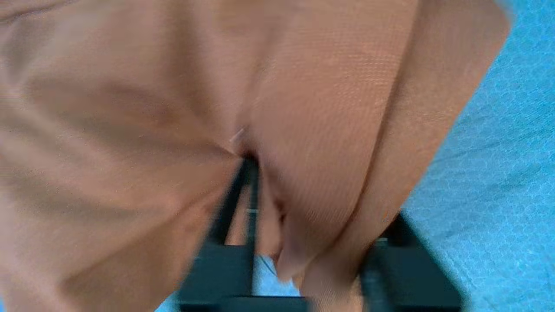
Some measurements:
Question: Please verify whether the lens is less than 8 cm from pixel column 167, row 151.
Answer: nope

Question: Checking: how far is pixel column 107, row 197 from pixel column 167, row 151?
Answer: 4.1 cm

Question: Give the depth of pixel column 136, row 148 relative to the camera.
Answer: 16.3 cm

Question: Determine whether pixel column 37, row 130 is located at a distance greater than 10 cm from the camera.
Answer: yep

